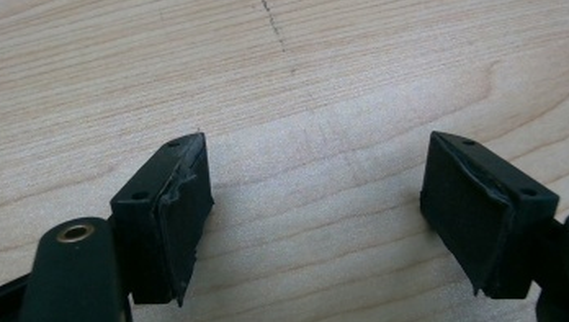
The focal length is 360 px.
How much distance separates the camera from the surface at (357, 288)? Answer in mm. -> Approx. 94 millimeters.
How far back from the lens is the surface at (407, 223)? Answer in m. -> Approx. 0.102 meters.
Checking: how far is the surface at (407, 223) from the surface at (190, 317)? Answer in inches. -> Approx. 2.6 inches.
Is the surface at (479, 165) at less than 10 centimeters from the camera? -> Yes.
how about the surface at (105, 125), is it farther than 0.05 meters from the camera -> Yes.
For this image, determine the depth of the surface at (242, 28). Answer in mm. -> Approx. 138 millimeters.
